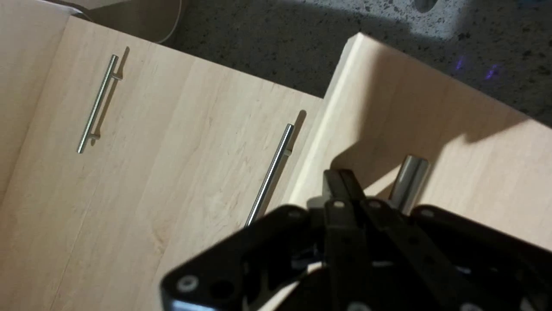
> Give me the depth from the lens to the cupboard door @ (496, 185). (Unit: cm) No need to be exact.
about 18 centimeters
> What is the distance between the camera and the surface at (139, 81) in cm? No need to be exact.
about 59 centimeters
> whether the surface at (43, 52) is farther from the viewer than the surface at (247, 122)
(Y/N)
Y
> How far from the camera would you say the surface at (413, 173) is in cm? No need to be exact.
about 17 centimeters
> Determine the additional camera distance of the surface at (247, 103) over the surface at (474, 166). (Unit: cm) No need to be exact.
about 31 centimeters
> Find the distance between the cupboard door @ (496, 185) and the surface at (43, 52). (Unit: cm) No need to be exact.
about 88 centimeters
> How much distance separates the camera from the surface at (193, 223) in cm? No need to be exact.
about 49 centimeters
